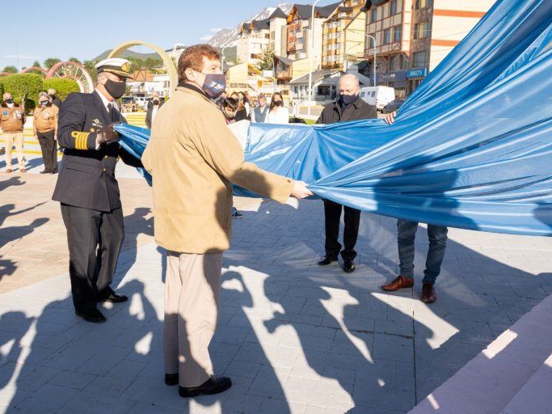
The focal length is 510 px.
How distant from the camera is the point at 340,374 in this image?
11.8 feet

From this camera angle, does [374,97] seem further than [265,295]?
Yes

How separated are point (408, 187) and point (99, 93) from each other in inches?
108

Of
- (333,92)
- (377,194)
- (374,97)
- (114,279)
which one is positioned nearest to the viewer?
(377,194)

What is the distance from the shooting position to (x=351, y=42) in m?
69.5

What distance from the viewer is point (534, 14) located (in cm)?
321

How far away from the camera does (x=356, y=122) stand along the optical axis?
479cm

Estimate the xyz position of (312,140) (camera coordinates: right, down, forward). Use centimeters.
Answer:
(35, -65, 502)

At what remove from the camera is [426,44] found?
1981 inches

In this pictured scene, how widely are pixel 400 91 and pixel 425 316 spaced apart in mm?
53339

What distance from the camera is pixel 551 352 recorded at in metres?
2.95

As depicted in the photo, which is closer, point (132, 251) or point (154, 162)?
point (154, 162)

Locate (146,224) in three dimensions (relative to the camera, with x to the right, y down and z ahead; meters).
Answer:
(-2.02, 0.27, 7.98)

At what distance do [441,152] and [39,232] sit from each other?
20.0ft

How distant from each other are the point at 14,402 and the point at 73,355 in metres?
0.64

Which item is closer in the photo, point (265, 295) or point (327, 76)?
point (265, 295)

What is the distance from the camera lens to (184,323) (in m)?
3.24

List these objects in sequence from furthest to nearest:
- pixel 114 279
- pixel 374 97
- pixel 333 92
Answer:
pixel 333 92 → pixel 374 97 → pixel 114 279

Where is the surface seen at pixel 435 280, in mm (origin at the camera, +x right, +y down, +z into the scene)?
(1581, 735, 5132)

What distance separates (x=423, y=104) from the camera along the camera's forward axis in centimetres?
414

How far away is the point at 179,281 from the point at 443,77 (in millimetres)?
2502

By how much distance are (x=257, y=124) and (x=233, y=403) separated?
2838 millimetres

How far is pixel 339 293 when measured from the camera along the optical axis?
203 inches
